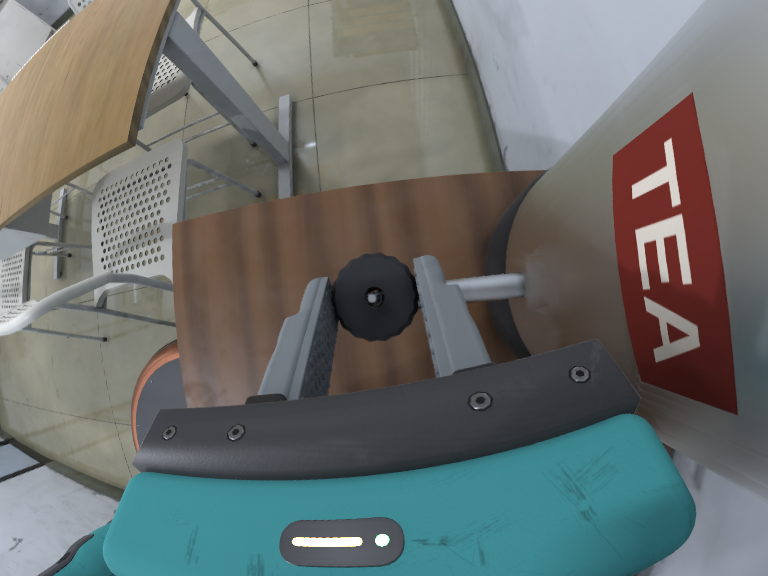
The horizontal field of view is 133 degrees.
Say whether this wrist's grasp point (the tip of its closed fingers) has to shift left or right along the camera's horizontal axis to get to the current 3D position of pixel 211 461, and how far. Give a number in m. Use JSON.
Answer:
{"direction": "left", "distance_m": 0.031}

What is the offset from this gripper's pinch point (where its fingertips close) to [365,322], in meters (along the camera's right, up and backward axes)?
(-0.004, -0.016, 0.012)

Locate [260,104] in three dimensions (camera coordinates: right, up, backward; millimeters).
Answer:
(-485, 721, -1105)

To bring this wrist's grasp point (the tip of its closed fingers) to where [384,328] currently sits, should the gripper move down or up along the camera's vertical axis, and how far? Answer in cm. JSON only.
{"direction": "down", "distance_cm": 1.8}

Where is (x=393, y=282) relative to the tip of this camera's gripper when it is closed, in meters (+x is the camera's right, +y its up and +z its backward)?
(0.008, 0.001, 0.013)

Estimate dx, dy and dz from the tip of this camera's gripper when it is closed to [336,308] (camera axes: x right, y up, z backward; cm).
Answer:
(-1.6, -1.0, 1.1)

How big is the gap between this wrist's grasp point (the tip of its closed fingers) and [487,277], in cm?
8.0

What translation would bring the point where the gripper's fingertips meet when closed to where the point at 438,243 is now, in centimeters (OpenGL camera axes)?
(5.5, 4.0, -15.1)

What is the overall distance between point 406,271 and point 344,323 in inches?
1.36

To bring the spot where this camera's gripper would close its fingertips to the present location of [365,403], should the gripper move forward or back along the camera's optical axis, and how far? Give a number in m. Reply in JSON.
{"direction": "back", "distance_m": 0.090}

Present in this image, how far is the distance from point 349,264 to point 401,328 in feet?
0.116

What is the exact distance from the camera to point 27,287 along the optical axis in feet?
2.401

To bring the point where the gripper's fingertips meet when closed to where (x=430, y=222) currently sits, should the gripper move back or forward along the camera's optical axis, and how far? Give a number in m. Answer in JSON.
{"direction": "forward", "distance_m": 0.153}

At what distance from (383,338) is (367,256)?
36 millimetres

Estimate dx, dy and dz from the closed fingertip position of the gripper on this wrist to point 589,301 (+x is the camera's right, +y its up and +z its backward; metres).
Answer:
(0.084, -0.006, 0.040)

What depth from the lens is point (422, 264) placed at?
138 mm

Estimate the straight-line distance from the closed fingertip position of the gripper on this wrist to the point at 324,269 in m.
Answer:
0.170

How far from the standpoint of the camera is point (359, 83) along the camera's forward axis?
106.9 cm

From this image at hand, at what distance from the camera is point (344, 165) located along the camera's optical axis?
1.059 m

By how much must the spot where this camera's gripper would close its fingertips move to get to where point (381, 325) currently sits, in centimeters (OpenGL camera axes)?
(0.3, -1.7, 1.3)
